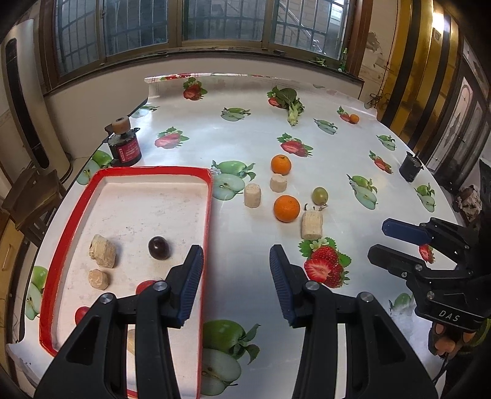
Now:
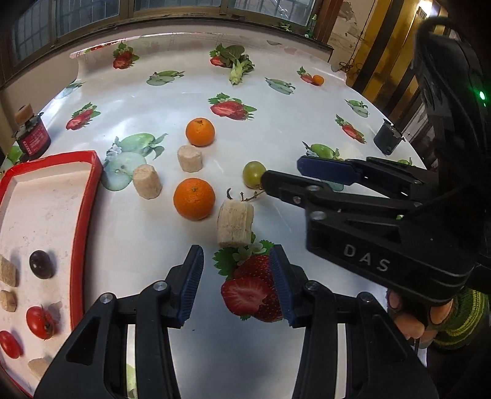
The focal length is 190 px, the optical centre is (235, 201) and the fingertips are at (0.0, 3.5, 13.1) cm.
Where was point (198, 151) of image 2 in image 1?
[284, 178]
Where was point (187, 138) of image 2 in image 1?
[272, 168]
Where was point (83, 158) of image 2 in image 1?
[196, 173]
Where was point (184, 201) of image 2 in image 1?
[284, 208]
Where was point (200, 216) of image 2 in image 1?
[290, 219]
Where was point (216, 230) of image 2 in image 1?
[300, 229]
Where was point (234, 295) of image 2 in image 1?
[312, 269]
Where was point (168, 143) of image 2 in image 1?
[257, 170]
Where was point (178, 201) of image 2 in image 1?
[277, 209]
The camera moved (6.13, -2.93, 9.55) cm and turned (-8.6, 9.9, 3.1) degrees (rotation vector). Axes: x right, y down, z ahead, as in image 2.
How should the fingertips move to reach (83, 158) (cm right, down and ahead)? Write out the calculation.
Same point in image 1: (196, 173)
Lens distortion: too large to triangulate
Depth ≈ 15.7 cm
Right of the camera ≈ -17.0 cm
Down from the camera ≈ -4.8 cm
Offset = (right, down, depth) - fingertips = (-17.0, -4.8, 15.7) - (0.0, 3.5, 13.1) = (-17.0, -8.3, 2.6) cm
Would the fingertips close on that exact spot? no
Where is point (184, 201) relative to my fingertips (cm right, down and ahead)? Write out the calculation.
Same point in image 1: (284, 208)
Lens distortion: small
Corrected for the turn = (284, 208) rotated by (8.6, -9.9, -3.1) degrees = (250, 178)
Shift in x = 250 - 184 = 66 px
Pixels from centre = 250 - 235 = 15 px
Depth = (focal length * move right - pixels from centre * move ahead) / shift = (190 * 6.13 - 15 * 9.55) / 66 = (1164.7 - 143.25) / 66 = 1021.45 / 66 = 15.5 cm
Right of the camera = (x - centre x) * depth / focal length = (184 - 235) * 15.5 / 190 = -4.2 cm
Down from the camera = (y - centre y) * depth / focal length = (201 - 201) * 15.5 / 190 = 0.0 cm
Offset = (right, down, depth) - fingertips = (-4.2, 0.0, 15.5) - (0.0, 3.5, 13.1) = (-4.2, -3.5, 2.4) cm
Would the fingertips close on that exact spot? no
